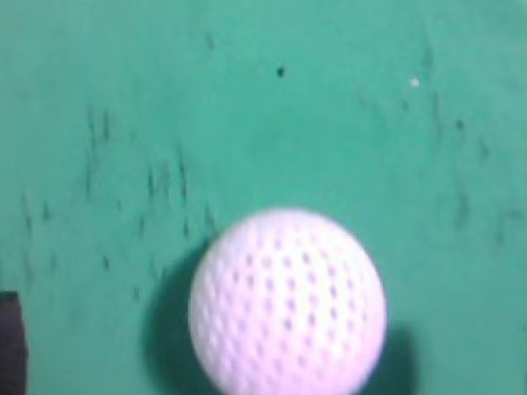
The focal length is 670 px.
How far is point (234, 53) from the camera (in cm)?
15.4
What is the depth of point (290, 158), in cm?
15.7
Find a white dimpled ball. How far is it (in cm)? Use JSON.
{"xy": [286, 304], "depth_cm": 12.4}
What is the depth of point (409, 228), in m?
0.16
